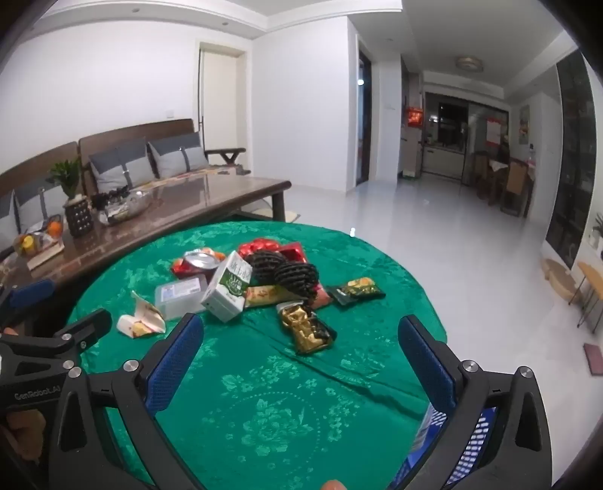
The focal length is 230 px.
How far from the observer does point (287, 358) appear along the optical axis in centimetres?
25.4

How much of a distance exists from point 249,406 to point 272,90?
3178 mm

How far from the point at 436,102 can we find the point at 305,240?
5440 mm

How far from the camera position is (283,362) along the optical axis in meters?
0.248

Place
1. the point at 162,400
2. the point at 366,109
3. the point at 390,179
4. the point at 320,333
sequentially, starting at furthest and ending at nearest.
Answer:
the point at 390,179 > the point at 366,109 > the point at 320,333 > the point at 162,400

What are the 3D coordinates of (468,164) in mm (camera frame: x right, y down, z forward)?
(3669, -1851, 3816)

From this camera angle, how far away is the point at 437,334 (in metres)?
0.275

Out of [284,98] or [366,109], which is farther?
[366,109]

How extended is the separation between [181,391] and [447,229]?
7.349 ft

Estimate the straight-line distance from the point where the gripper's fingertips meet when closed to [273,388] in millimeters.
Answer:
146

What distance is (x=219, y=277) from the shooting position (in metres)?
0.308

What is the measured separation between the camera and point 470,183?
377.5cm

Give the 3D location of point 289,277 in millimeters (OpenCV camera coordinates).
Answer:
(-13, 37, 313)

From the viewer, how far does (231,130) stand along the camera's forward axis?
2.861 m

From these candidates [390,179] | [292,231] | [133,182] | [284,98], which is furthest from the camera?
[390,179]

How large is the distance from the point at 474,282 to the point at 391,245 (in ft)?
2.079

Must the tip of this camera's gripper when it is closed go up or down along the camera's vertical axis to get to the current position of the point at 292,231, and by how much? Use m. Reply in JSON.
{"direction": "up", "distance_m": 0.083}

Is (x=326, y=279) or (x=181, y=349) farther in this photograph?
(x=326, y=279)

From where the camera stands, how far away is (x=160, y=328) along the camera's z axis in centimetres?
27.8

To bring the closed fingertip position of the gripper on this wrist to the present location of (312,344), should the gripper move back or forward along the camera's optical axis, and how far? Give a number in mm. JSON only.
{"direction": "forward", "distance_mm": 127}

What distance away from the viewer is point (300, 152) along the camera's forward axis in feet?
8.809

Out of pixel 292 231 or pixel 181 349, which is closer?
pixel 181 349

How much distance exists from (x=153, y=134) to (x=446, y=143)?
5440 mm

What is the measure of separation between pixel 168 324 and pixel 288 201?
217.0 cm

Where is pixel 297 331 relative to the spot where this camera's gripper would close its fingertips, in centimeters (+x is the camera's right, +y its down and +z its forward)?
(-0.3, 6.2, 14.1)

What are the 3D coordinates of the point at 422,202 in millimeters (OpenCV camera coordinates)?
(1523, -578, 2545)

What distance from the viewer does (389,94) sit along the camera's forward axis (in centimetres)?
286.4
